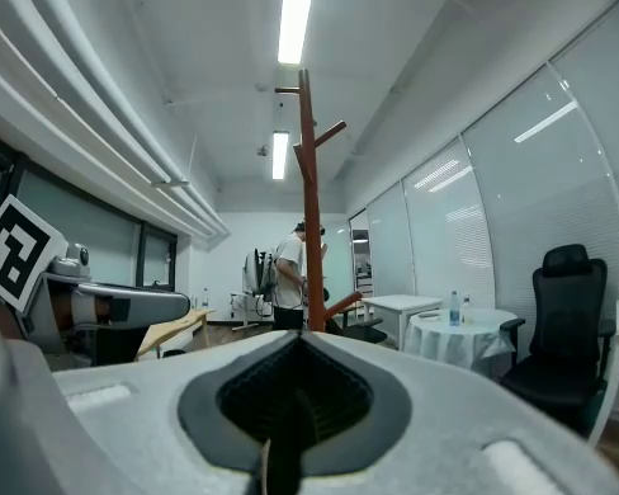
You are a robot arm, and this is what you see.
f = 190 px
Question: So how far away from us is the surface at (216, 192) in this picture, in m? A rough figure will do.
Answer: Seen from the camera, the surface at (216, 192) lies at a depth of 4.1 m.

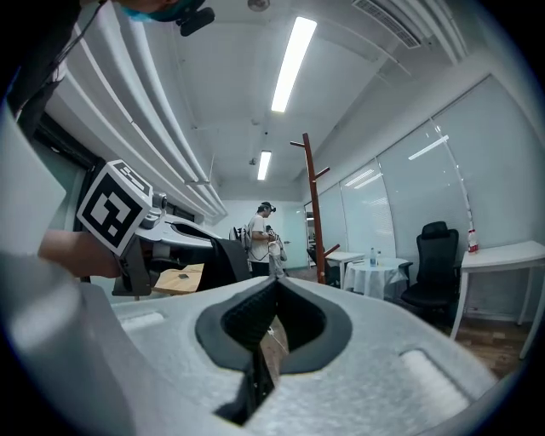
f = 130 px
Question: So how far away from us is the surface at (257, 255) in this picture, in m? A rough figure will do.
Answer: Seen from the camera, the surface at (257, 255) lies at a depth of 1.8 m.

